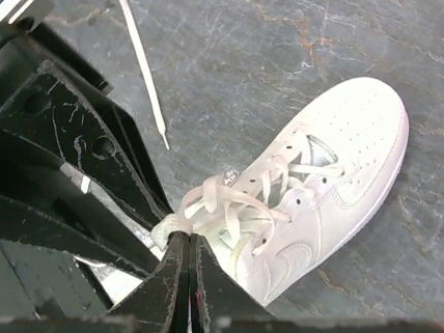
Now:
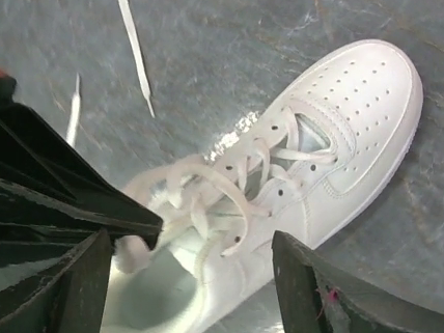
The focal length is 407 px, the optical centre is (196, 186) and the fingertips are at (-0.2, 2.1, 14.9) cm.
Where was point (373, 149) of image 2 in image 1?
[373, 165]
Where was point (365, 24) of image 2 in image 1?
[353, 69]
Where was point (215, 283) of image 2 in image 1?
[247, 279]
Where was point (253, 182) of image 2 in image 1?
[274, 192]
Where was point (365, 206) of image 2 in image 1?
[367, 220]
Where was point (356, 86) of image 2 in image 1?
[355, 113]
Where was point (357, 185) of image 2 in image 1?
[361, 197]
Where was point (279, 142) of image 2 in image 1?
[294, 159]
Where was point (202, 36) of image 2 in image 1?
[212, 80]
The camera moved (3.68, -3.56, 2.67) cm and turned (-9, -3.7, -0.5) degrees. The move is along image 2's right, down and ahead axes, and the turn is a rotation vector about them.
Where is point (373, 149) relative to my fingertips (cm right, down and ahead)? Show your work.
Match in image 1: (373, 165)
Lens distortion: small
Corrected for the turn = (373, 165) rotated by (9, 3.7, 0.5) degrees = (410, 100)
Shift in y = 100 − 149 = -49 px
Pixels from centre = 100 − 186 = -86 px
Depth = (focal length × move down − pixels from centre × move ahead) ÷ shift = (407 × (-3.56) − (-86) × 2.67) ÷ (-49) = (-1448.92 − (-229.62)) ÷ (-49) = -1219.3 ÷ (-49) = 24.9 cm
Right of the camera = (x − centre x) × depth ÷ focal length = (373 − 196) × 24.9 ÷ 407 = 10.8 cm
Down from the camera = (y − centre y) × depth ÷ focal length = (149 − 186) × 24.9 ÷ 407 = -2.3 cm
Offset = (right, down, depth) − fingertips = (10.8, -2.3, 24.9) − (-0.2, 2.1, 14.9) = (11.0, -4.4, 10.0) cm
Between the fingers? no
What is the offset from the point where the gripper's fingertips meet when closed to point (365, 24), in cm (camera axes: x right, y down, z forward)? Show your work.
Match in image 1: (353, 69)
Lens distortion: small
Corrected for the turn = (353, 69) rotated by (9, 3.7, 0.5) degrees = (396, -7)
Shift in x = 396 − 365 = 31 px
Pixels from centre = 396 − 196 = 200 px
Depth = (focal length × move right − pixels from centre × move ahead) ÷ shift = (407 × 3.68 − 200 × 2.67) ÷ 31 = (1497.76 − 534) ÷ 31 = 963.76 ÷ 31 = 31.1 cm
Right of the camera ≈ 13.1 cm
Down from the camera ≈ -12.6 cm
Offset = (right, down, depth) − fingertips = (13.1, -12.6, 31.1) − (-0.2, 2.1, 14.9) = (13.3, -14.7, 16.2) cm
Between the fingers? no
